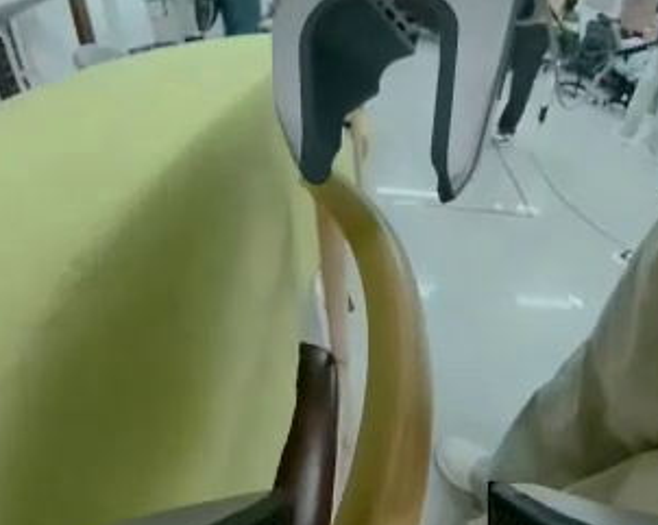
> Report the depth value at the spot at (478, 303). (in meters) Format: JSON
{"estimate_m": 1.04}
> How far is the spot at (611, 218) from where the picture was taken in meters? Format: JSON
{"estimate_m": 1.38}
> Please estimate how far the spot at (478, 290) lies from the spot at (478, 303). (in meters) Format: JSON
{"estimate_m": 0.06}
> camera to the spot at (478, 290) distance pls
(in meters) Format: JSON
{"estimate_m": 1.08}
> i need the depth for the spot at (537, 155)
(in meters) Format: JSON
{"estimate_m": 1.86}
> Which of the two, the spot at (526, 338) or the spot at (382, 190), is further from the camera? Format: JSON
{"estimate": "spot at (382, 190)"}
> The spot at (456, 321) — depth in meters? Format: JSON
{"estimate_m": 0.99}
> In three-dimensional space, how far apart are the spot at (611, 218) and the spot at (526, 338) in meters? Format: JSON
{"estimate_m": 1.08}
